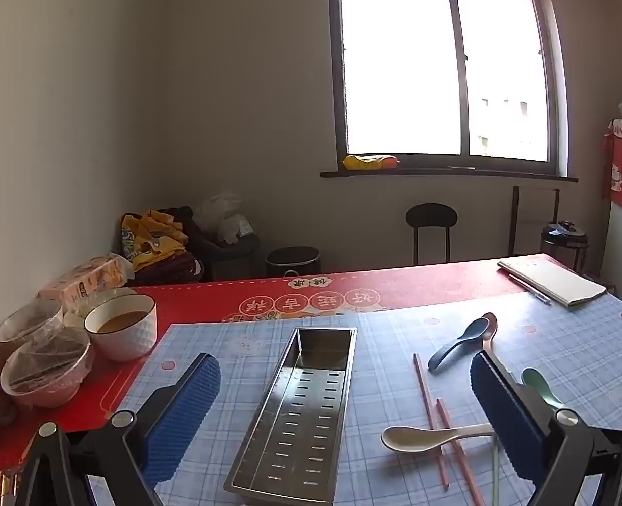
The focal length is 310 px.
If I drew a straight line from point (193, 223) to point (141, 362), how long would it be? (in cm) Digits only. 82.9
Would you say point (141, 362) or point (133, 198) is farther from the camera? point (133, 198)
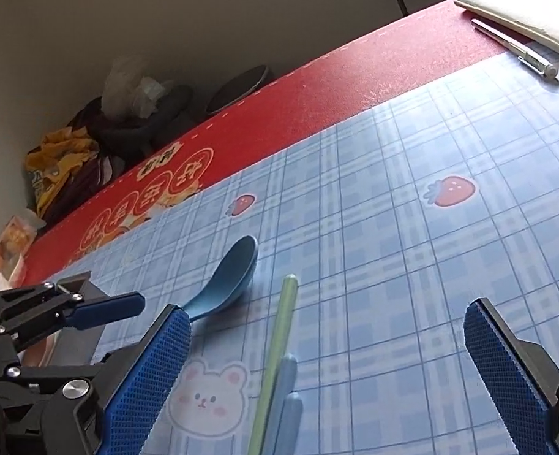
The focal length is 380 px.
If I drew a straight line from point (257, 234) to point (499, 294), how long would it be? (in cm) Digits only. 18.0
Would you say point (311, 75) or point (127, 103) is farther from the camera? point (127, 103)
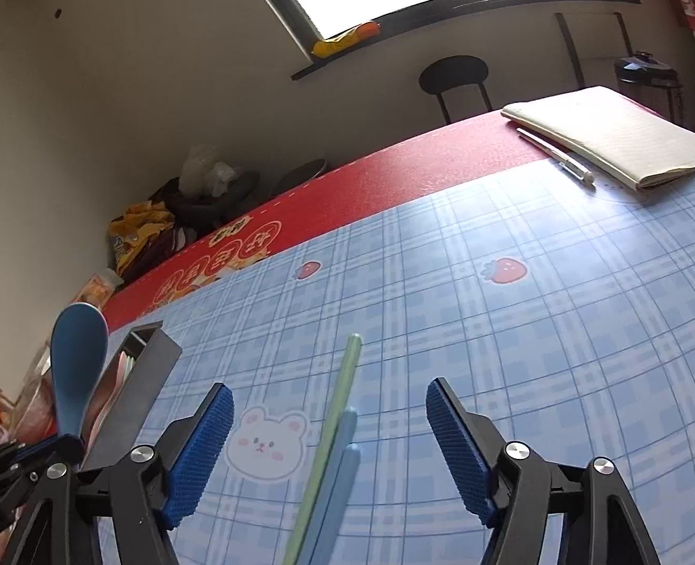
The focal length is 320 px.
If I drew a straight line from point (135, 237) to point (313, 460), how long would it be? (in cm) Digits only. 101.1
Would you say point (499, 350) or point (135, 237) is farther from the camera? point (135, 237)
